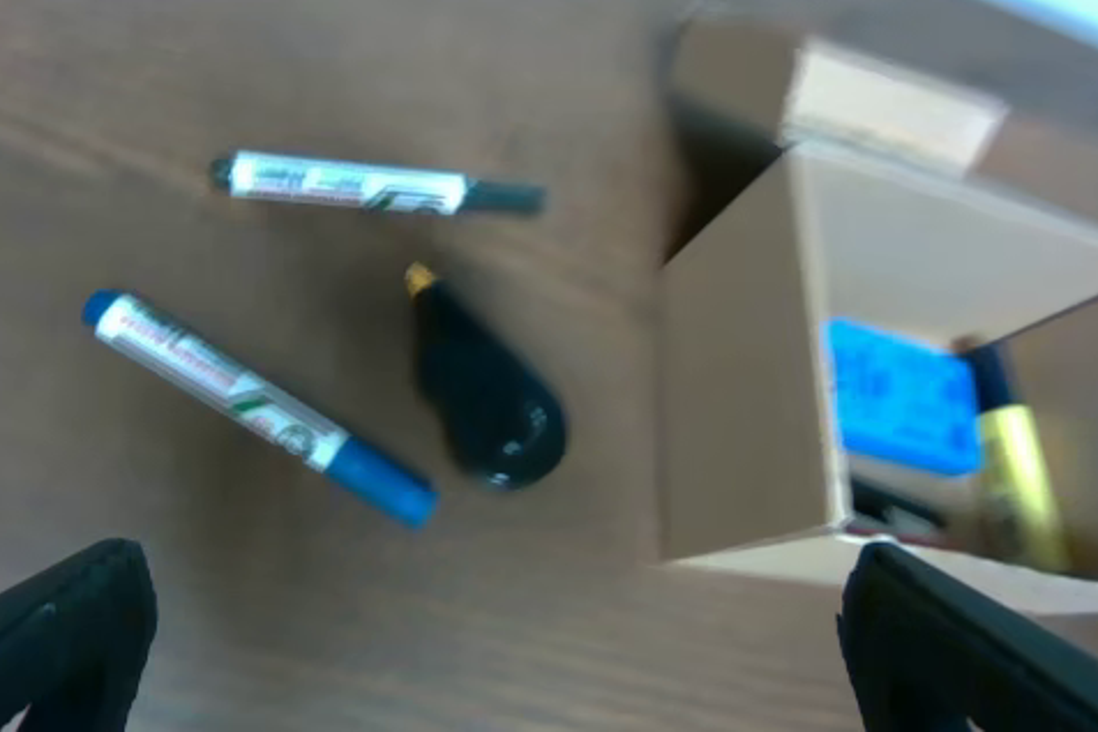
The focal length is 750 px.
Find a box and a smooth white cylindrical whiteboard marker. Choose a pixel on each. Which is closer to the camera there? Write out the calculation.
Box: pixel (939, 220), depth ≈ 30.1 cm
Smooth white cylindrical whiteboard marker: pixel (134, 329), depth ≈ 25.6 cm
Compare the depths: 25.6 < 30.1
Closer to the camera: smooth white cylindrical whiteboard marker
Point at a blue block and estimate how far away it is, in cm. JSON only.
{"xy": [905, 384], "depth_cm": 33.5}
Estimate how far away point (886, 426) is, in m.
0.322
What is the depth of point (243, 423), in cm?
27.0
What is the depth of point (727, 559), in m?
0.276
